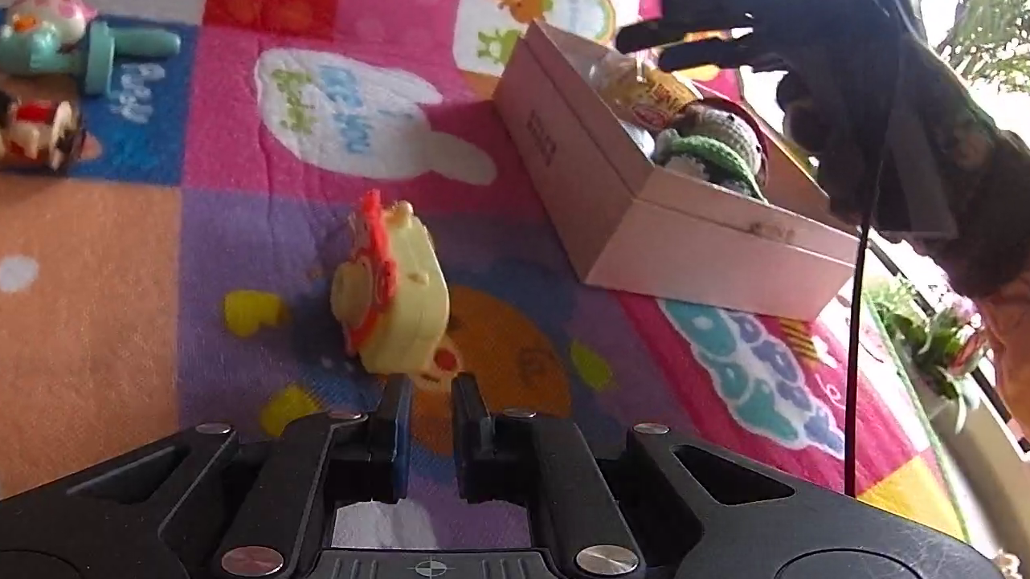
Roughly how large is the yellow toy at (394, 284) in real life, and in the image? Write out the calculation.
True span ≈ 5.3 cm
Edge pixels: (369, 371), (415, 216)
Apparent span = sqrt((415 - 369)^2 + (371 - 216)^2) = 162 px
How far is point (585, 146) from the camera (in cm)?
29.9
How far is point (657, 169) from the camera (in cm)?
24.8
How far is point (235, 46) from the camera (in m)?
0.36
